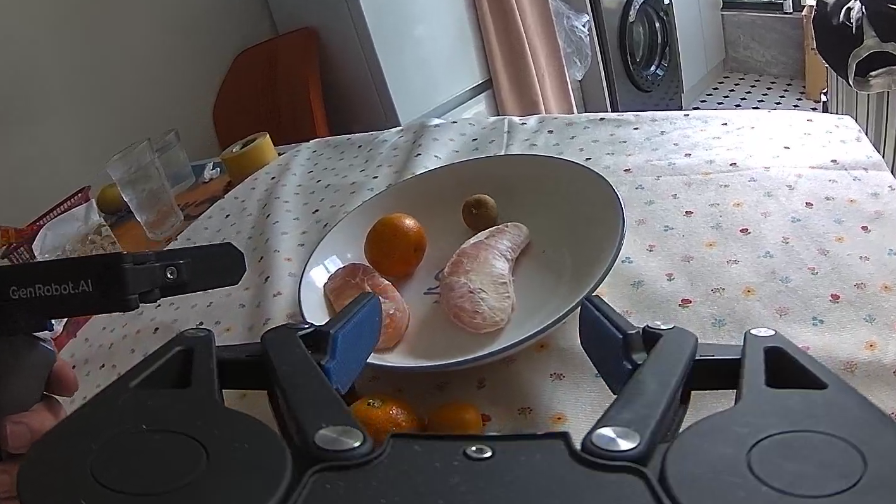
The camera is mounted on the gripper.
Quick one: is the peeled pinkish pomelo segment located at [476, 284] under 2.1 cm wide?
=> No.
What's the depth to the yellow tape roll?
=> 59.8 cm.
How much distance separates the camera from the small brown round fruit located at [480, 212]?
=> 33.3 cm.
